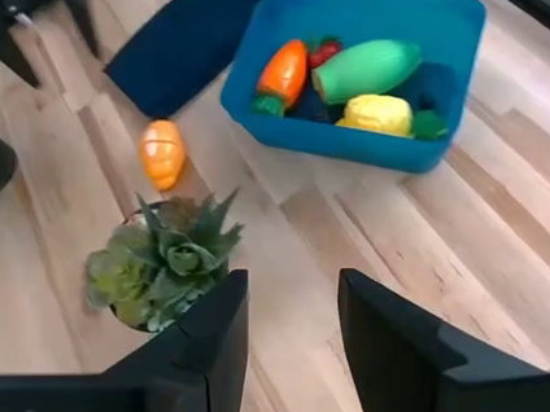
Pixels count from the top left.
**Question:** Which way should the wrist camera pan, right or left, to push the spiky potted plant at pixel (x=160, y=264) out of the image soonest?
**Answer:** Right

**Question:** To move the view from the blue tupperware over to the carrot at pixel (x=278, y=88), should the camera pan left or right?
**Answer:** Left

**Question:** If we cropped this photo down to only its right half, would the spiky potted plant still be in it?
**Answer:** No

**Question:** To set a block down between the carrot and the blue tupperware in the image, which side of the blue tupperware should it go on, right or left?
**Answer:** Left

